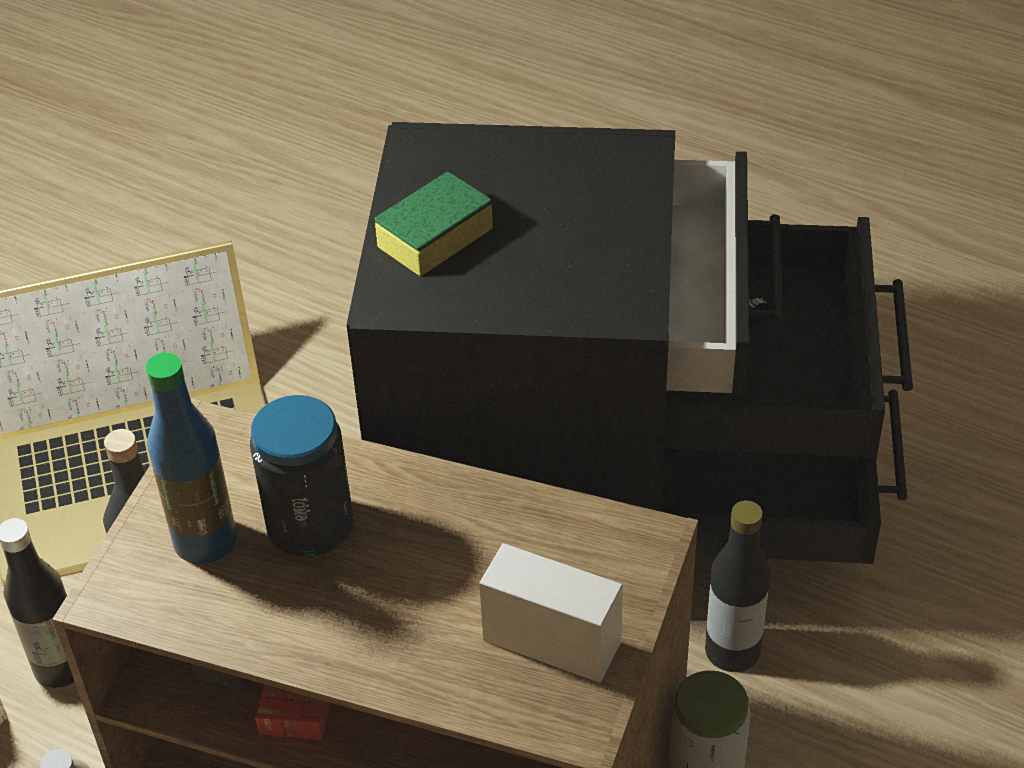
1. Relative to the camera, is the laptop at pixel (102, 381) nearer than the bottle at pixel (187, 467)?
no
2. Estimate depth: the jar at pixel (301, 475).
Close to 1.57 m.
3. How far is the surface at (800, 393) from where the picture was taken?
Roughly 1.84 m from the viewpoint.
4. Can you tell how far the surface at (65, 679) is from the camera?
I'd estimate 1.93 m.
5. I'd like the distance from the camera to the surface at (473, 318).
Depth: 1.69 m.
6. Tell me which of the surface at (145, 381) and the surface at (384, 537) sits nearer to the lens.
The surface at (384, 537), by the look of it.
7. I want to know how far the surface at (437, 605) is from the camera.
It's roughly 1.61 m from the lens.
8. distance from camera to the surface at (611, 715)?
The camera is 1.53 m from the surface at (611, 715).
